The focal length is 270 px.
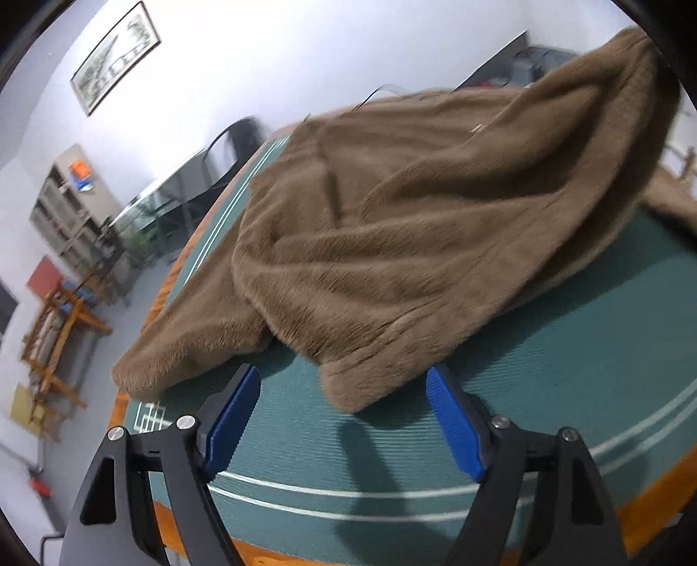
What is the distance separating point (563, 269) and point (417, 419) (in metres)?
0.118

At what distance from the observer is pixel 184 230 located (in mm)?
2423

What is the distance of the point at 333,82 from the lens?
1515 millimetres

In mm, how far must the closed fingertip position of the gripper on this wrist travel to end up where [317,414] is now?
35

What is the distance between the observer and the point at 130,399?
0.204 metres

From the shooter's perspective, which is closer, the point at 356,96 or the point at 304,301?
the point at 304,301

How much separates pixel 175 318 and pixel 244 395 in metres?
0.161

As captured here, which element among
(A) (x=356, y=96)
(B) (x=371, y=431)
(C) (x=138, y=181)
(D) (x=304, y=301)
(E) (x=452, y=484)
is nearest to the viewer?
(E) (x=452, y=484)

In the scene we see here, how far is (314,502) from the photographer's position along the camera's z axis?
10.6 centimetres

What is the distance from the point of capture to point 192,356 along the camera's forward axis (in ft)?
0.528

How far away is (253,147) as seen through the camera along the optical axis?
71.02 inches

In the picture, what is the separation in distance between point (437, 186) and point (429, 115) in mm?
297

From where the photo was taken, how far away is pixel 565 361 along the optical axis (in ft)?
0.342

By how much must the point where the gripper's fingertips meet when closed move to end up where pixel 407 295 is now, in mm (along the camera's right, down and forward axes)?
(33, -35, 7)

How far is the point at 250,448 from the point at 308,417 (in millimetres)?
42

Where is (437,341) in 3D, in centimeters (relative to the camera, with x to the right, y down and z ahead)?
(4.2, 2.0, 11.5)

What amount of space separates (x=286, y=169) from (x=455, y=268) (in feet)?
0.818

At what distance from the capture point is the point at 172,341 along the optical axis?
0.164 meters

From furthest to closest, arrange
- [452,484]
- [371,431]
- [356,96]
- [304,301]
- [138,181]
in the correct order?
[138,181], [356,96], [304,301], [371,431], [452,484]

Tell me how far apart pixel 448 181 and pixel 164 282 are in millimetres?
380

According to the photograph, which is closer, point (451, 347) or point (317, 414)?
point (451, 347)

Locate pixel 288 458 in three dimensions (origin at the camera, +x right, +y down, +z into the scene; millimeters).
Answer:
(-30, 88, 126)

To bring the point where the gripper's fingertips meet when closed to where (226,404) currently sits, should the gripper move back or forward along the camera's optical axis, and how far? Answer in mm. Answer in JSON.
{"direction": "back", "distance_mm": 53}

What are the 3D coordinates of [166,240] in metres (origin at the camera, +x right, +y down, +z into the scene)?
(-1.963, -0.635, 2.466)

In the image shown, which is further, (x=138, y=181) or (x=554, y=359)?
(x=138, y=181)

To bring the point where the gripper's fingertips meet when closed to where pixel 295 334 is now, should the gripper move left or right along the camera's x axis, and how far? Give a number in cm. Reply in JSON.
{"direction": "left", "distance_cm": 2.6}

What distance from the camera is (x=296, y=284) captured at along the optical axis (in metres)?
0.159
